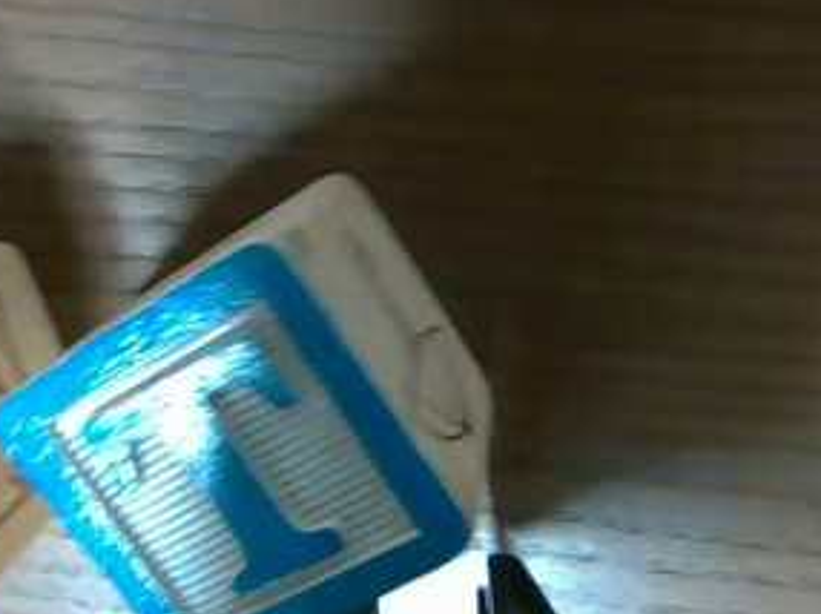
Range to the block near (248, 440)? Estimated at 72 millimetres.
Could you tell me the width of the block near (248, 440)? The block near (248, 440): about 40 millimetres.
